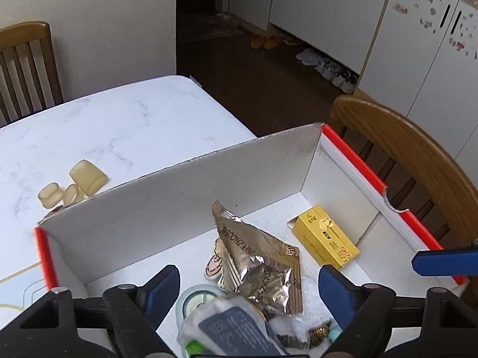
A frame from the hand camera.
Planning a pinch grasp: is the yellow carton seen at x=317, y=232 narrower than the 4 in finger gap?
Yes

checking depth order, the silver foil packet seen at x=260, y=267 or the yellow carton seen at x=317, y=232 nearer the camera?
The silver foil packet

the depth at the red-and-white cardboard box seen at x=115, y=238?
251 mm

